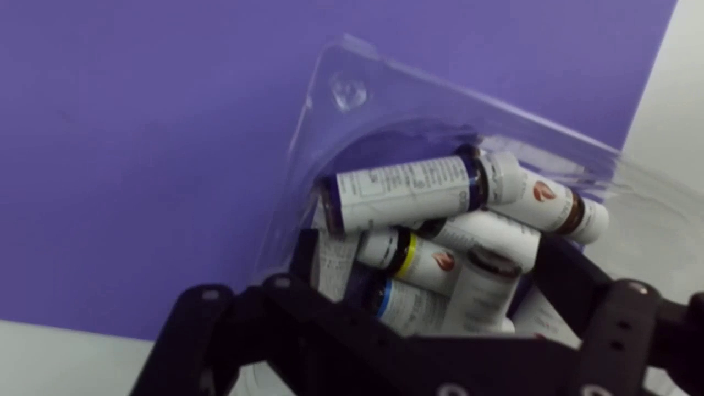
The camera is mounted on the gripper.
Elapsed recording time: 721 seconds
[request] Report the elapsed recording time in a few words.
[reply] 721 seconds
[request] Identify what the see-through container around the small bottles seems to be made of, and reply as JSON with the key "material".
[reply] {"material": "plastic"}
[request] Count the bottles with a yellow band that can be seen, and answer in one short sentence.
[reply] There is one bottle with a yellow band.
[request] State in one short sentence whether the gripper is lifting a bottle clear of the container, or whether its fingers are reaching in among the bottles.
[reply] The gripper's fingers are reaching in among the bottles.
[request] Depth to the bottle seen at (478, 297), please. Measure in inches. Answer in a sentence.
[reply] The depth of the bottle seen at (478, 297) is 7.1 in.
